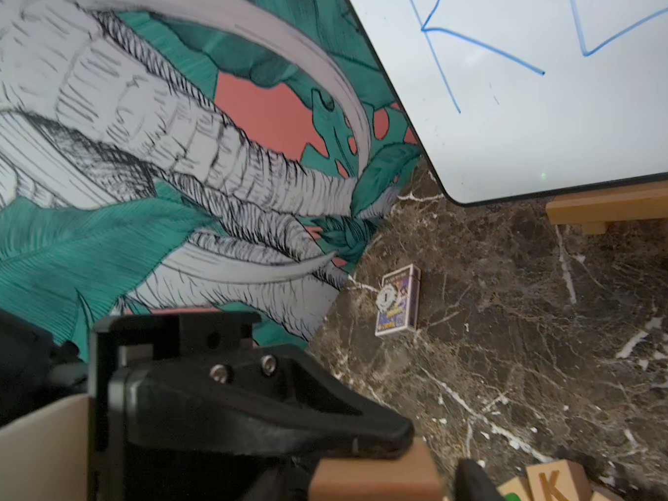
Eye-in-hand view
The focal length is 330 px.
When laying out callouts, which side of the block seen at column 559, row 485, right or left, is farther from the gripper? right
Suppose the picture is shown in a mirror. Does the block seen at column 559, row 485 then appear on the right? no
